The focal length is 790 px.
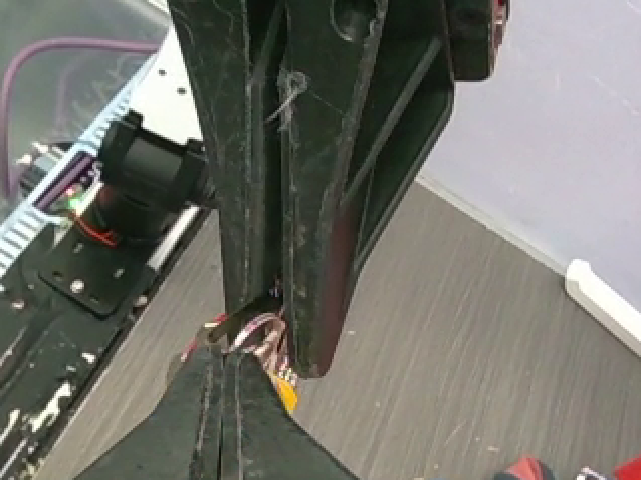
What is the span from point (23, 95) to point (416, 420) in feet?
1.524

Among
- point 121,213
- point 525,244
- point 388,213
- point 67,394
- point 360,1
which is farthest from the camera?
point 525,244

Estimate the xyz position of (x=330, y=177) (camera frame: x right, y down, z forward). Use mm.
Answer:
(2, -12, 153)

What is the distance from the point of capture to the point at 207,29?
0.149m

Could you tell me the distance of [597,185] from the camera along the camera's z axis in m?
0.875

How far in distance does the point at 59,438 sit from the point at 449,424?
0.349 meters

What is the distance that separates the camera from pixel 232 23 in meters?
0.147

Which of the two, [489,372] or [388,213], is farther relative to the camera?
[489,372]

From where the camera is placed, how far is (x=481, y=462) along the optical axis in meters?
0.717

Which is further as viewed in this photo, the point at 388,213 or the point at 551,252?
the point at 551,252

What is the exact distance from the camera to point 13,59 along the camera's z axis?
72.3 centimetres

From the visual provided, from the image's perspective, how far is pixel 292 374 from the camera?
0.179m

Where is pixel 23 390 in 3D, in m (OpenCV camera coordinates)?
(-0.224, 0.113, 0.570)

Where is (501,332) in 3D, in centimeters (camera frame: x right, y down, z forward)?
(17.9, 9.3, 81.1)

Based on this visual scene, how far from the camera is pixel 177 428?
9.9 centimetres

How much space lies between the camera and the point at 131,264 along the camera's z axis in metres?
0.661

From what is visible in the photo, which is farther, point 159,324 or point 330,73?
point 159,324

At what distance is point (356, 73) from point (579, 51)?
2.283ft

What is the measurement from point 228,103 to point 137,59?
0.674m

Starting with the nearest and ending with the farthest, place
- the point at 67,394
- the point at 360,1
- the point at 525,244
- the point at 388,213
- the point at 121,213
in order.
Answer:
the point at 360,1
the point at 388,213
the point at 67,394
the point at 121,213
the point at 525,244

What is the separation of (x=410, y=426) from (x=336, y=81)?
59.7 cm

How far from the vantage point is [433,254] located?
0.827 m

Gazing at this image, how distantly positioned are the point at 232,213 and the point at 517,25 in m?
0.684
